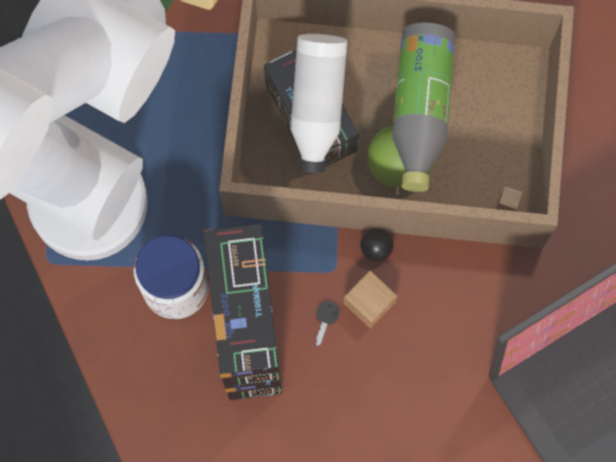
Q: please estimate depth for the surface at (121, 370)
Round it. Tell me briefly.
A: Depth: 2.0 m.
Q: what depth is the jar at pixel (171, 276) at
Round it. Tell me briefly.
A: Approximately 1.9 m.
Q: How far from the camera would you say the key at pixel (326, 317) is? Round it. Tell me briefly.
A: Approximately 2.0 m.
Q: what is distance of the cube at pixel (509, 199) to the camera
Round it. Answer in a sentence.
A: I'd estimate 2.0 m.
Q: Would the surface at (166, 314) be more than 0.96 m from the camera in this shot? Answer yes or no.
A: Yes.
